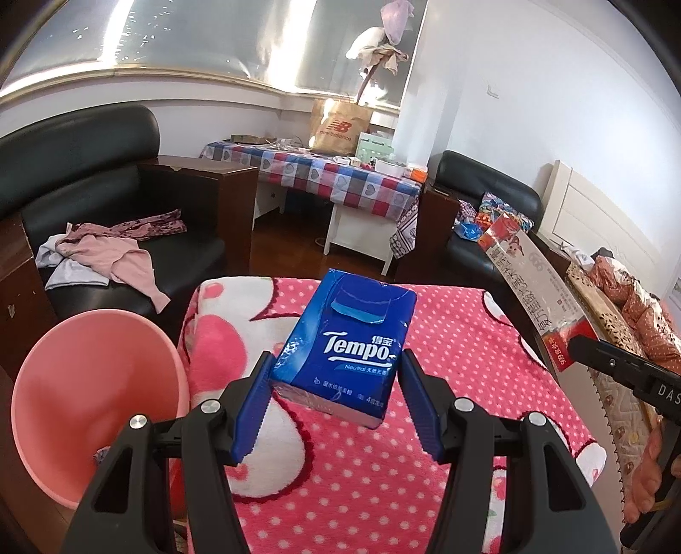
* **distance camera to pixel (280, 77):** 153.0 cm.
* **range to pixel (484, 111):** 131.6 cm.
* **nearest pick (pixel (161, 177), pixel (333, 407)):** Pixel (333, 407).
